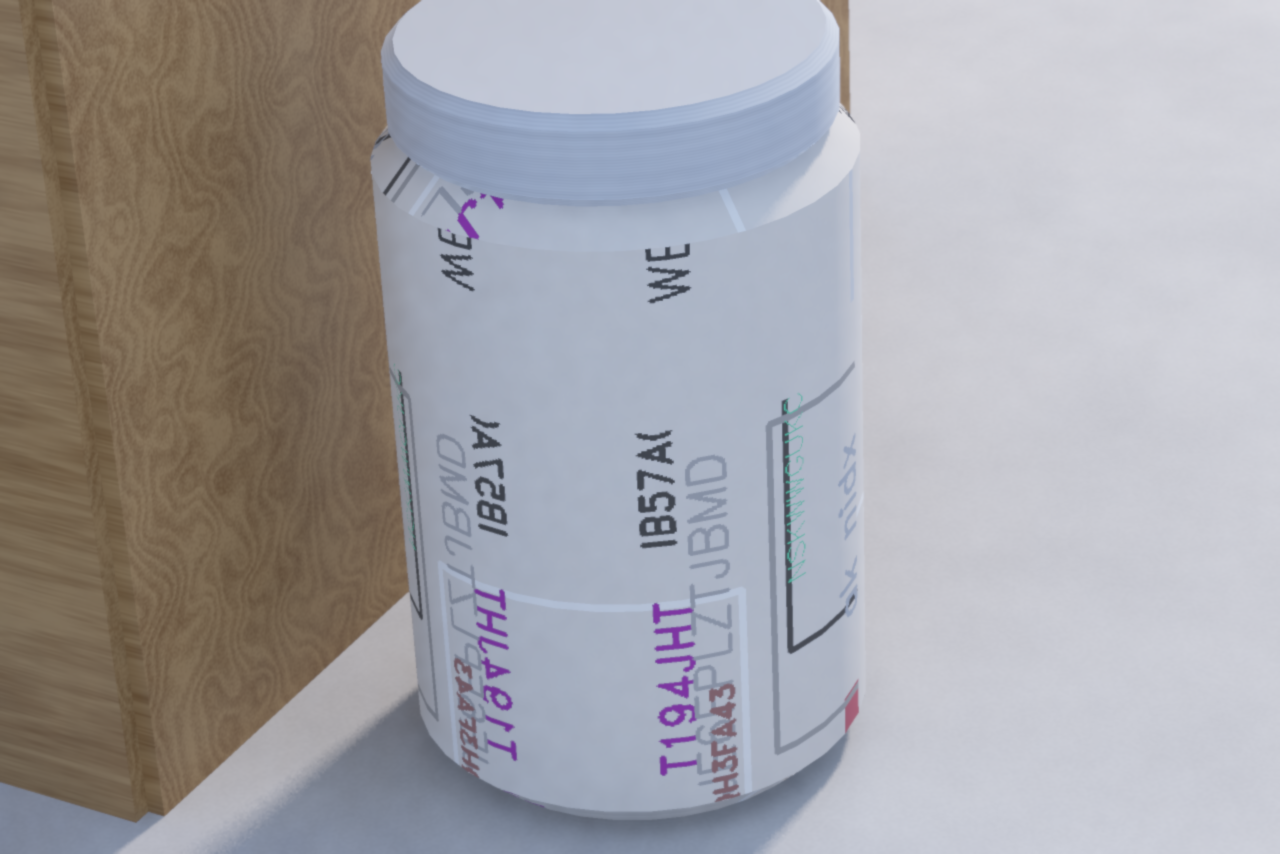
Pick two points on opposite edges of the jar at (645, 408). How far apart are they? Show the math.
True size ≈ 7.6 cm
Endpoints: (393, 411), (862, 406)
Size in pixels = √((862 − 393)² + (411 − 406)²) = 469 px
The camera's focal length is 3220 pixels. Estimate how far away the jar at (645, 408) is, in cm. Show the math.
Depth = focal length × true size ÷ size in pixels = 3220 × 7.6 ÷ 469 = 52.2 cm
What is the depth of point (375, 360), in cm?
57.5
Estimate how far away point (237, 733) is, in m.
0.56
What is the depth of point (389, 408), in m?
0.58
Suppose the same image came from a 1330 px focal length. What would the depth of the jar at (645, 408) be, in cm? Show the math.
Depth = focal length × true size ÷ size in pixels = 1330 × 7.6 ÷ 469 = 21.6 cm
